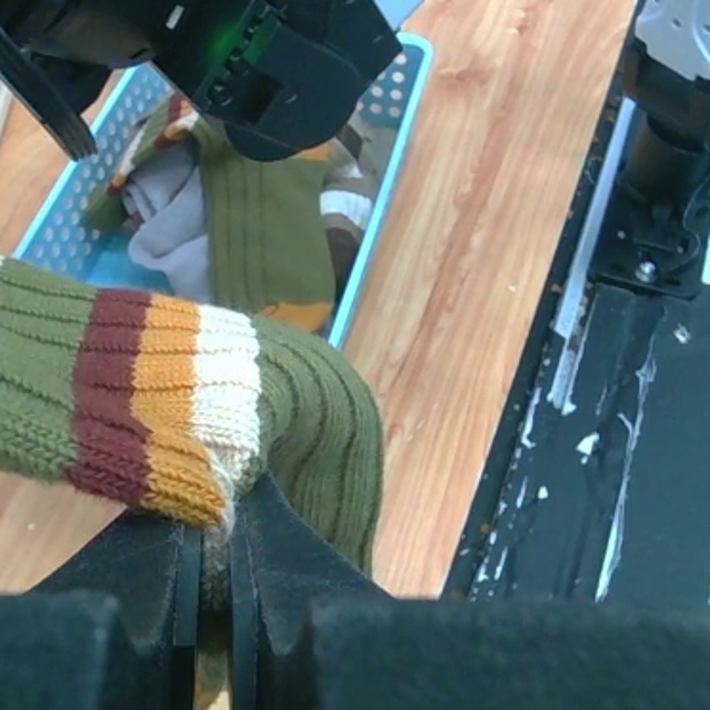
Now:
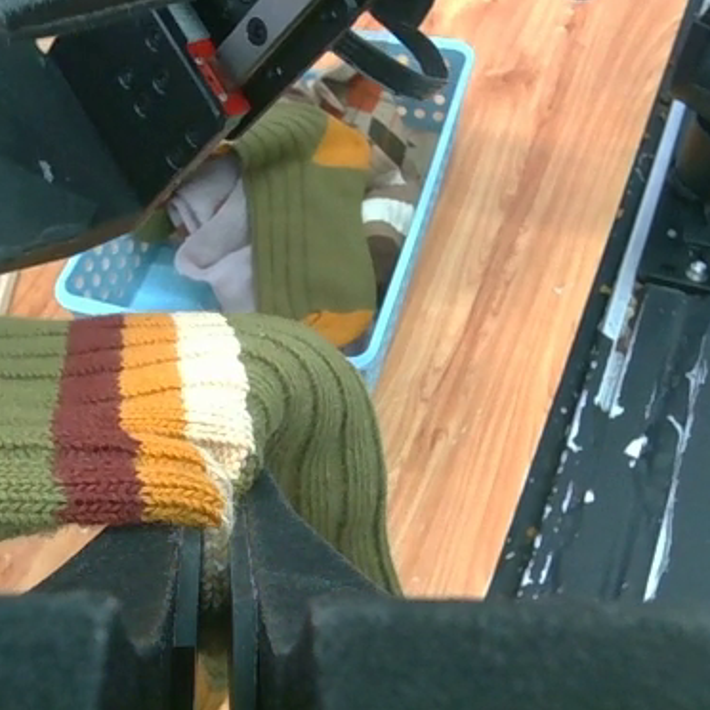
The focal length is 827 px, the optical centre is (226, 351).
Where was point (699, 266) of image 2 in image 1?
[648, 266]
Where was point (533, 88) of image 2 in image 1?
[487, 88]
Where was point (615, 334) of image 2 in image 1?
[567, 333]
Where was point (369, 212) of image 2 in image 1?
[327, 205]
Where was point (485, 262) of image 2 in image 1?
[440, 258]
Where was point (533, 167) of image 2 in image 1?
[487, 165]
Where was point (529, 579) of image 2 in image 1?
[484, 575]
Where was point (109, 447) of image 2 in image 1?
[123, 427]
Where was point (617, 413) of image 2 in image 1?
[569, 410]
